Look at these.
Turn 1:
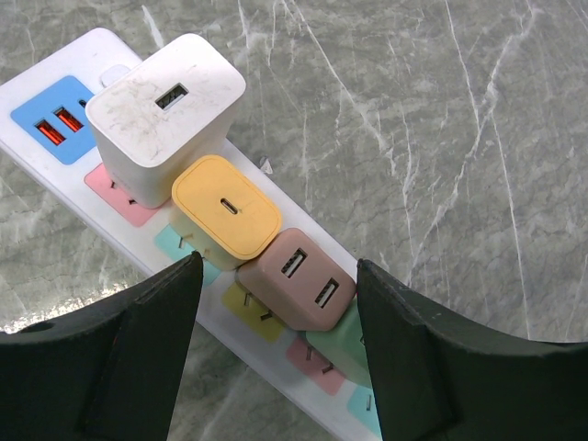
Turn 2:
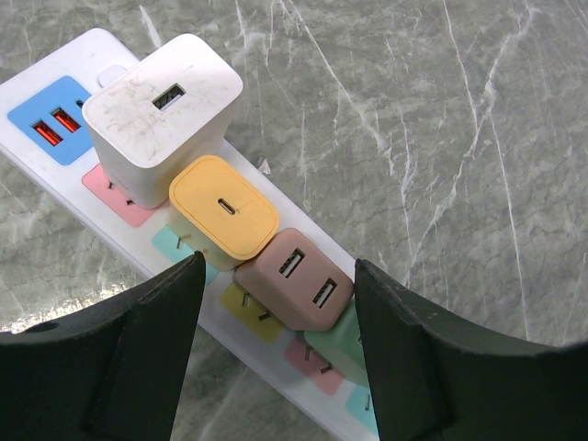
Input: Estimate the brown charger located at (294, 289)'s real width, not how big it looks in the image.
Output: 1.6 inches
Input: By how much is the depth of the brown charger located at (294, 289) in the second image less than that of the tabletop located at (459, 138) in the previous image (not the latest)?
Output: 6.1 inches
